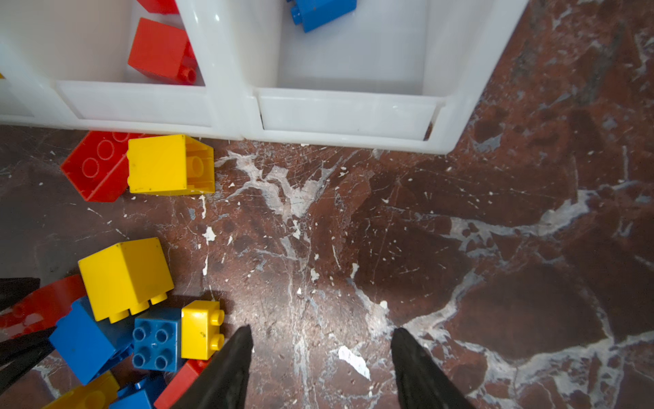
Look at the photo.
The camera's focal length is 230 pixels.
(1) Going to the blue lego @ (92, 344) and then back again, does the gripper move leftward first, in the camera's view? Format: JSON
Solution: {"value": "yes"}
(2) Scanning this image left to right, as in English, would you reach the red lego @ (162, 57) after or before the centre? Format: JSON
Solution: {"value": "before"}
